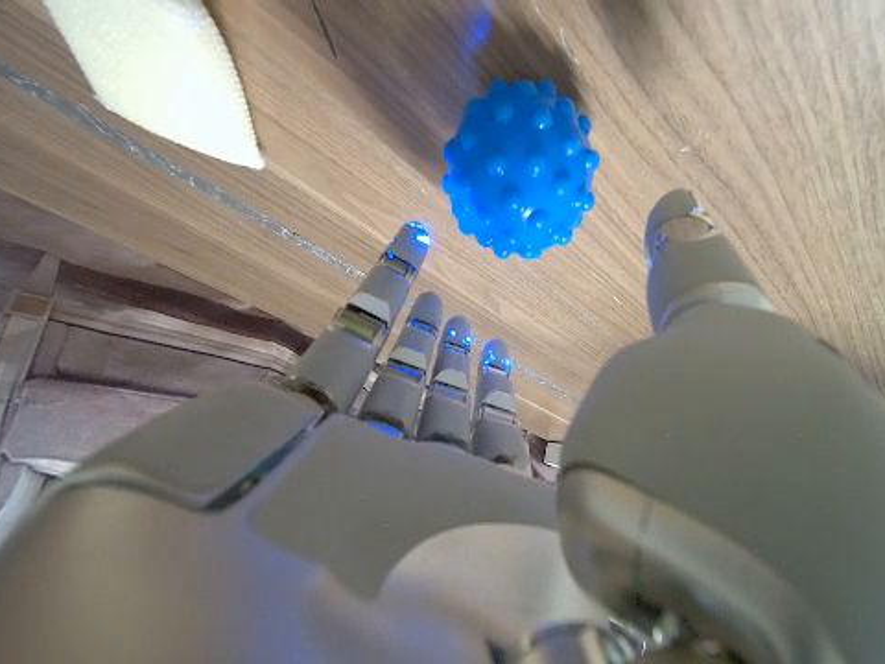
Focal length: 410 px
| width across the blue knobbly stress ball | 51 mm. |
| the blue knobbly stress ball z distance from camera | 136 mm. |
